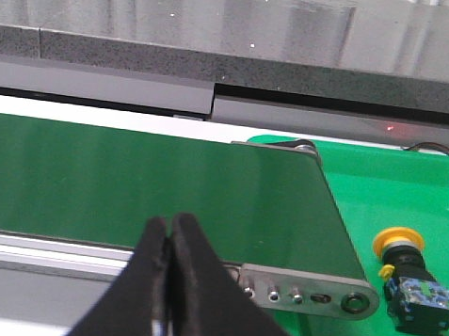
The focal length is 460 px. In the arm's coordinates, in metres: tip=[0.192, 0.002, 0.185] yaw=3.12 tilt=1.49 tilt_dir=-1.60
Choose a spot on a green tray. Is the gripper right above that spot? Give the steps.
Green tray: pixel (361, 193)
Spot straight below the gripper: below the image
Gap right in the image ≈ 0.206 m
Gap up in the image ≈ 0.320 m
Image right, in the arm's axes = (cos(yaw), sin(yaw)) = (cos(3.12), sin(3.12)) = (-1.000, 0.022)
Image up, in the arm's axes = (-sin(yaw), cos(yaw)) = (-0.022, -1.000)
Move = gap right × image right + gap up × image up = 0.206 × (-1.000, 0.022) + 0.320 × (-0.022, -1.000) = (-0.213, -0.315) m
Target = tip + move = (0.192, 0.002) + (-0.213, -0.315) = (-0.021, -0.313) m
Distance to move = √((-0.213)² + (-0.315)²) = 0.380 m
Lined up (within 0.02 m)? 0.380 ≥ 0.02, so no
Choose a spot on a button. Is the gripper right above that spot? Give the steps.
Button: pixel (408, 271)
Spot straight below the gripper: below the image
Gap right in the image ≈ 0.177 m
Gap up in the image ≈ 0.171 m
Image right, in the arm's axes = (cos(yaw), sin(yaw)) = (cos(3.12), sin(3.12)) = (-1.000, 0.022)
Image up, in the arm's axes = (-sin(yaw), cos(yaw)) = (-0.022, -1.000)
Move = gap right × image right + gap up × image up = 0.177 × (-1.000, 0.022) + 0.171 × (-0.022, -1.000) = (-0.181, -0.167) m
Target = tip + move = (0.192, 0.002) + (-0.181, -0.167) = (0.011, -0.165) m
Distance to move = √((-0.181)² + (-0.167)²) = 0.246 m
Lined up (within 0.02 m)? 0.246 ≥ 0.02, so no
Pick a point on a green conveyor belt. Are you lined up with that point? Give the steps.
Green conveyor belt: pixel (99, 178)
Spot straight below the gripper: below the image
Gap right in the image ≈ -0.050 m
Gap up in the image ≈ 0.200 m
Image right, in the arm's axes = (cos(yaw), sin(yaw)) = (cos(3.12), sin(3.12)) = (-1.000, 0.022)
Image up, in the arm's axes = (-sin(yaw), cos(yaw)) = (-0.022, -1.000)
Move = gap right × image right + gap up × image up = -0.050 × (-1.000, 0.022) + 0.200 × (-0.022, -1.000) = (0.046, -0.201) m
Target = tip + move = (0.192, 0.002) + (0.046, -0.201) = (0.238, -0.199) m
Distance to move = √(0.046² + (-0.201)²) = 0.206 m
Lined up (within 0.02 m)? 0.206 ≥ 0.02, so no
